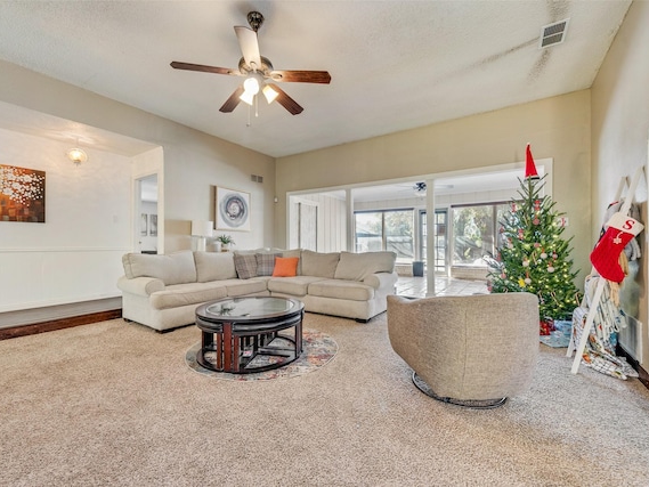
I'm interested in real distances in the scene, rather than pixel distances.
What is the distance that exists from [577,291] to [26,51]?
648 cm

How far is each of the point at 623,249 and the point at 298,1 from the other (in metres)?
3.18

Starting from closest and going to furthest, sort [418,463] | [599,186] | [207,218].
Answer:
[418,463] → [599,186] → [207,218]

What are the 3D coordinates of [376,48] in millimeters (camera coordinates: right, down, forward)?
(508, -1907, 2957)

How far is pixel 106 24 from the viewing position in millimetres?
2620

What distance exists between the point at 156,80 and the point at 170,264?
89.3 inches

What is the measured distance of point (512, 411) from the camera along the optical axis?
187cm

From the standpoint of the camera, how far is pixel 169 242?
4804 mm

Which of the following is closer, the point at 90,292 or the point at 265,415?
the point at 265,415

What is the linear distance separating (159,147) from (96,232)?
6.10ft

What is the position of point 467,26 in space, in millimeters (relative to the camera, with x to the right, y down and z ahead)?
(1253, -1911, 2684)

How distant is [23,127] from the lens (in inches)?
155

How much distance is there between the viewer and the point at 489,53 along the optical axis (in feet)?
10.1

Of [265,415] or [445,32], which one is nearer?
[265,415]

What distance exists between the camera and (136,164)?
5.39 meters

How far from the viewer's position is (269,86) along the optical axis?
285 centimetres

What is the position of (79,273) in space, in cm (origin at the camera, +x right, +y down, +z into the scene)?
(-404, 49, 485)

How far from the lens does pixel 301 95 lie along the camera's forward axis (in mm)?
3890

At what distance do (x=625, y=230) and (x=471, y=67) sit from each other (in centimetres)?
220

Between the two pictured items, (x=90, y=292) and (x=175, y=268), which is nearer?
(x=175, y=268)

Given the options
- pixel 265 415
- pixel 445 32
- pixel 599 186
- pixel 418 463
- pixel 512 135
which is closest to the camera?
pixel 418 463

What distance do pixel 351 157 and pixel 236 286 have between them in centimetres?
326

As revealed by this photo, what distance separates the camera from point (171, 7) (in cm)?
241
